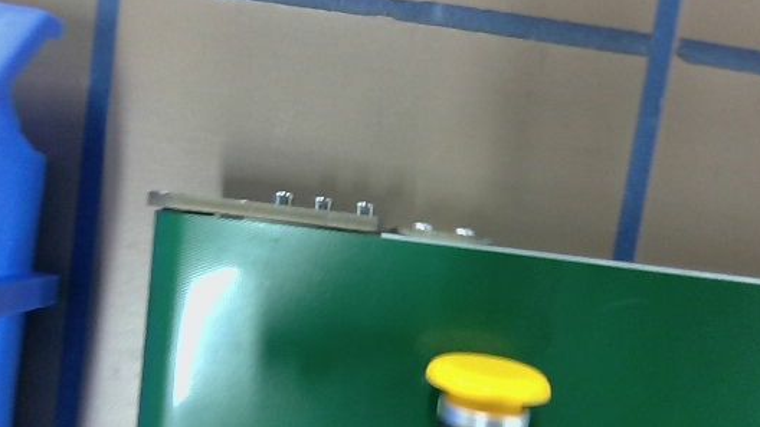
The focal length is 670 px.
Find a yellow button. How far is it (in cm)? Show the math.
Position in the image: (490, 384)
Opposite edges: (426, 372), (550, 395)
Span in pixels = sqrt((550 - 426)^2 + (395 - 372)^2) = 126 px
Physical span: about 4.5 cm
Distance from the camera = focal length * physical span / span in pixels = 670 * 4.5 / 126 = 23.9 cm
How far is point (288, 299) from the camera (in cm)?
24.5
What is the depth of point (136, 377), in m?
0.323
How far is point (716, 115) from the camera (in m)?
0.309
